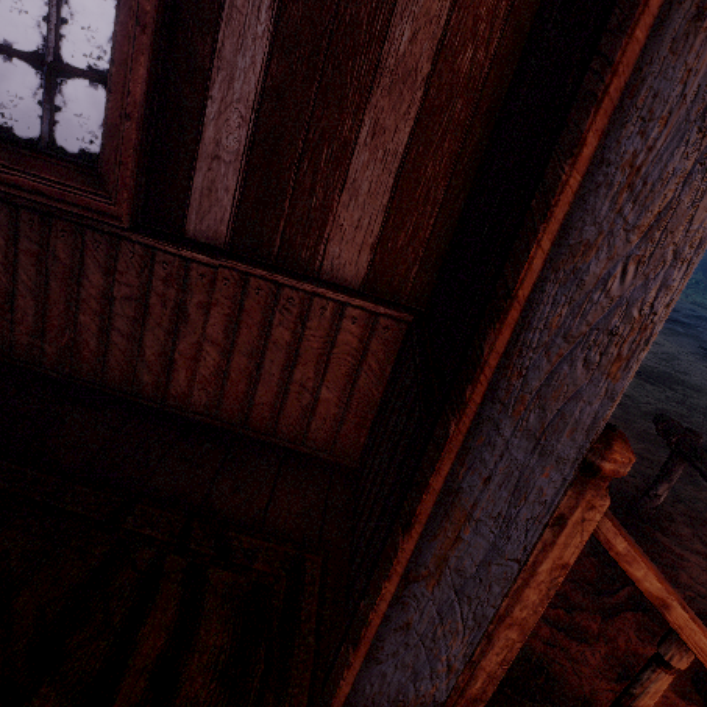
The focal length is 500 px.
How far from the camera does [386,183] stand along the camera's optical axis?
1970 mm

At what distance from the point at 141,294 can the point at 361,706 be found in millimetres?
1742

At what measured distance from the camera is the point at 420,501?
116cm

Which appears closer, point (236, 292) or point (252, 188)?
point (252, 188)

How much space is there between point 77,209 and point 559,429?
200 cm

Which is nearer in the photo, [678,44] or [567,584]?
[678,44]

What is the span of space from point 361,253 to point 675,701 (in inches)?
124

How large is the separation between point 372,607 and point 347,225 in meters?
1.39

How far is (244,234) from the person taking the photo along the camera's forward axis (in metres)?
2.10

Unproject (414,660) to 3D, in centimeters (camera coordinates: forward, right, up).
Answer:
(140, 16, -80)

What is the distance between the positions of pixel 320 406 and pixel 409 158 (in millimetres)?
1178

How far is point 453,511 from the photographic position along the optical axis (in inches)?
46.6

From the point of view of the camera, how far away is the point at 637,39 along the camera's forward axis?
2.49ft

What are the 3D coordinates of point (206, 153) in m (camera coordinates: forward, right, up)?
(1.96, -0.60, 0.83)

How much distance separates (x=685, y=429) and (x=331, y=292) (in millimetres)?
3748

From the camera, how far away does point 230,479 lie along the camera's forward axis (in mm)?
2184

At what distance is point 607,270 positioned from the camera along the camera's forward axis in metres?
0.93

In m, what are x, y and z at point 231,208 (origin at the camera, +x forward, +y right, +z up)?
(2.05, -0.52, 0.62)

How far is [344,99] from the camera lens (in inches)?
72.7

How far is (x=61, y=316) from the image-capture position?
7.46 ft

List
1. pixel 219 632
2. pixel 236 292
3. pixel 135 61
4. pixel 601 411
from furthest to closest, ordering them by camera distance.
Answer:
pixel 236 292 > pixel 135 61 > pixel 219 632 > pixel 601 411

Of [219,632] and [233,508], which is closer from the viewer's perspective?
[219,632]

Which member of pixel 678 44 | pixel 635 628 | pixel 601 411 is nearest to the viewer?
pixel 678 44
